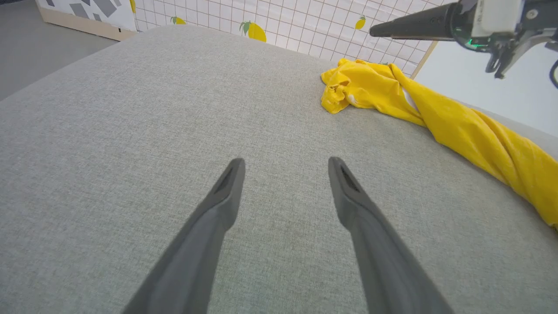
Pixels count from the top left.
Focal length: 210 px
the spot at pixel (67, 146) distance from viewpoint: 172 millimeters
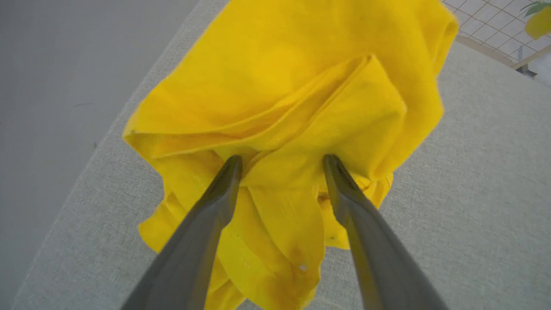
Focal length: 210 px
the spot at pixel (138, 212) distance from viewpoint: 157 millimeters
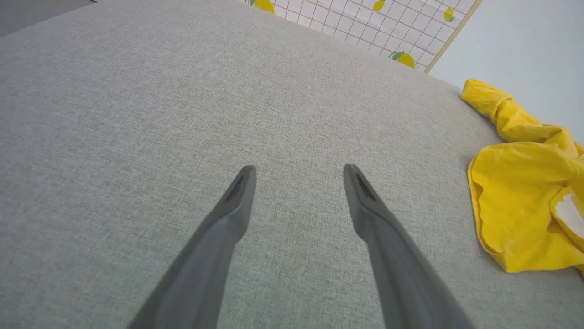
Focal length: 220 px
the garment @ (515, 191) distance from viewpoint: 204 millimeters
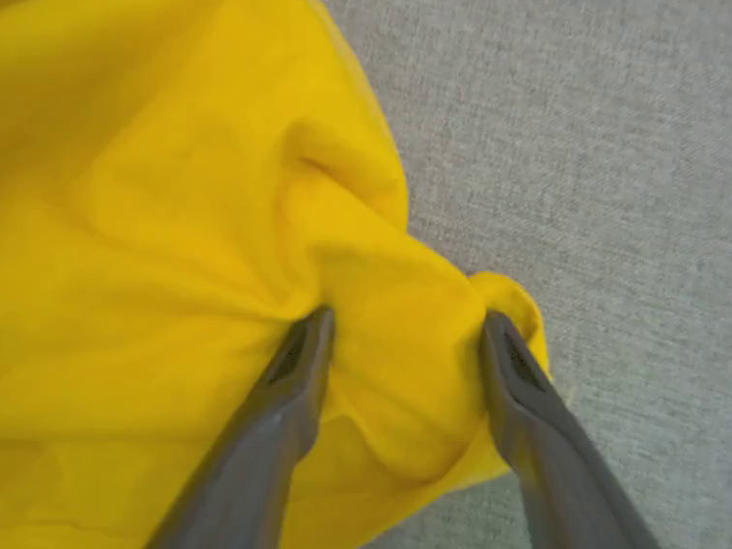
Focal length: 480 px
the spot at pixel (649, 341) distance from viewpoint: 96 millimeters
